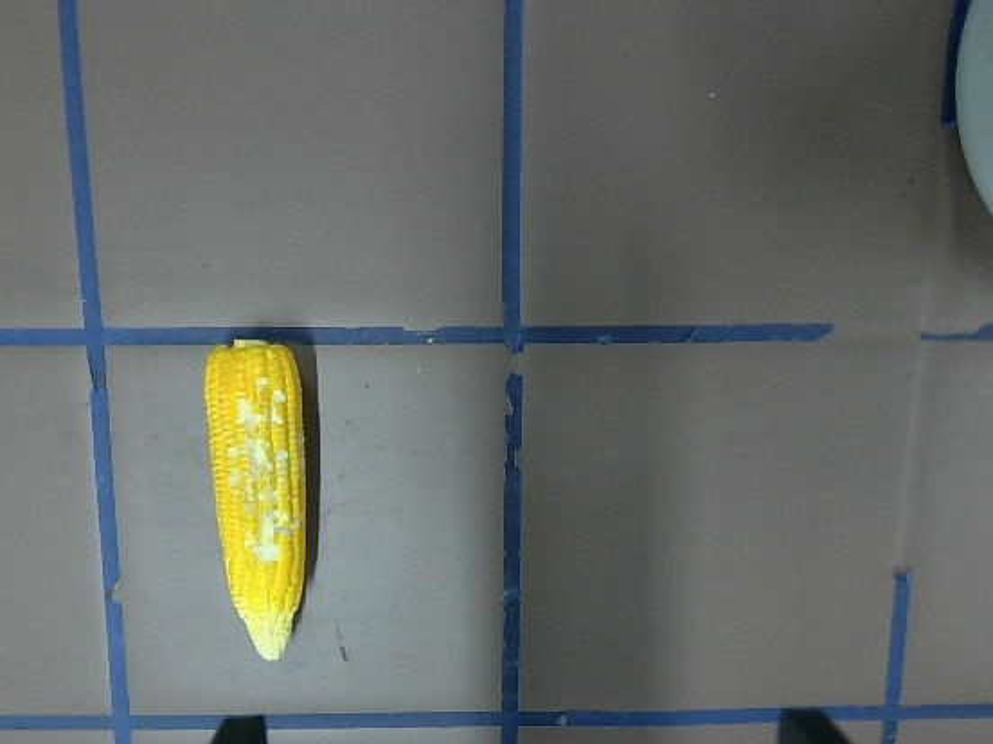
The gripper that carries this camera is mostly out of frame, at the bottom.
You're looking through the wrist camera. How would you move to aim straight at the corn at pixel x=252, y=390, in centimetres? Answer in JSON. Positive means right and down. Answer: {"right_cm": -11.8, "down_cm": -4.9}
How far away along the pointing direction is the corn at pixel x=252, y=390 from the gripper fingertips, in centimetres? Answer in JSON. Answer: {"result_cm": 28.0}
